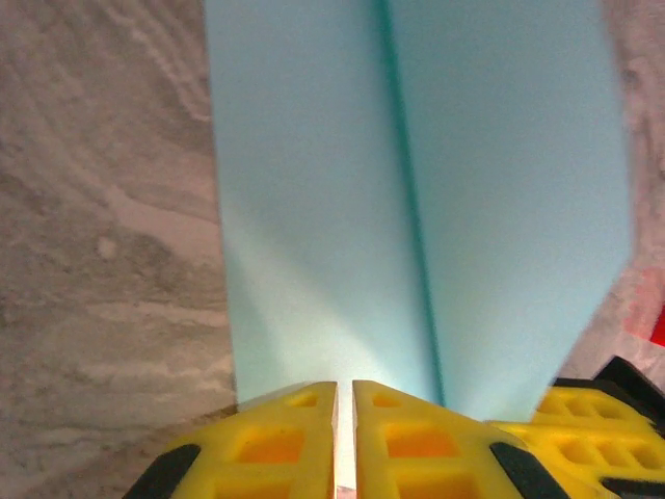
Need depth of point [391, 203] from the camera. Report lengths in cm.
I'd estimate 9.3 cm.
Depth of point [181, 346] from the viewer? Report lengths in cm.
7.0 cm, roughly.
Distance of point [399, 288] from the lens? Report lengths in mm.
Its depth is about 104 mm.
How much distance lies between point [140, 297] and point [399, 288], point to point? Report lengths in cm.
Around 6.2 cm.
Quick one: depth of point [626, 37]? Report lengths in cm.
I'd estimate 14.5 cm.
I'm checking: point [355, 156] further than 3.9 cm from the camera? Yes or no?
yes
